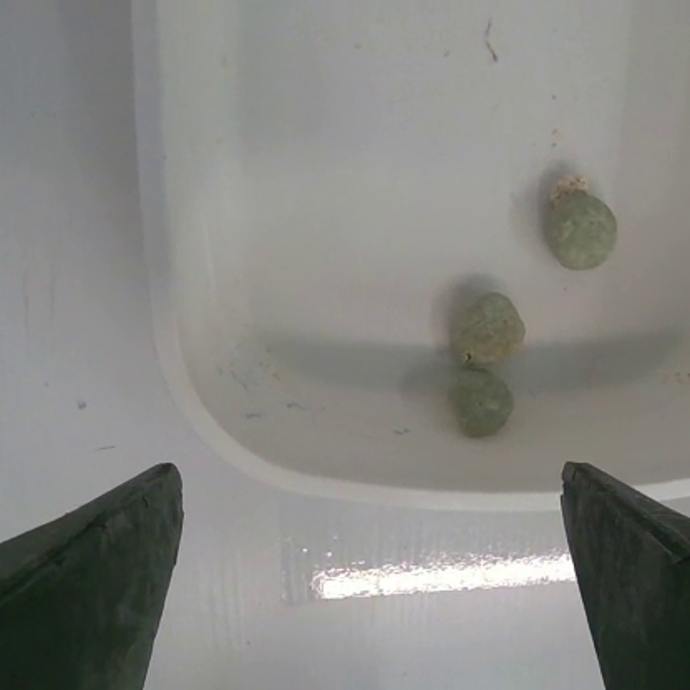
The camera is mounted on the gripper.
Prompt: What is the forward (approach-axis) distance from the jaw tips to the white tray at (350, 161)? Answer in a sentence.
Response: Along where the gripper points, the separation between its tips and the white tray at (350, 161) is 0.182 m.

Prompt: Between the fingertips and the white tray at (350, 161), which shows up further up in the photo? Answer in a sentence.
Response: The white tray at (350, 161) is further up in the photo.

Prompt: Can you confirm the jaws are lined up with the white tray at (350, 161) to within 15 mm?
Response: no

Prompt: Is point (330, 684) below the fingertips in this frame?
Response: Yes.

